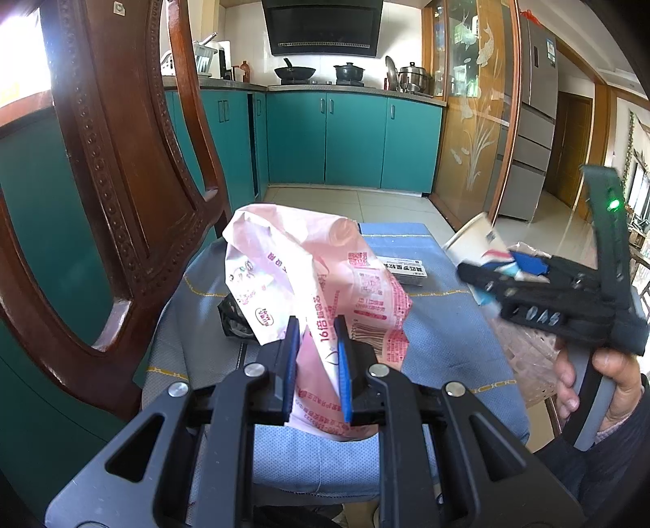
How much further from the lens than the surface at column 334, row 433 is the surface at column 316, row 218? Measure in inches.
2.1 inches

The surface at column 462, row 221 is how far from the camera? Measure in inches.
53.1 inches

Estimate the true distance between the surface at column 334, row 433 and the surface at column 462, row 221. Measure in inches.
62.6 inches

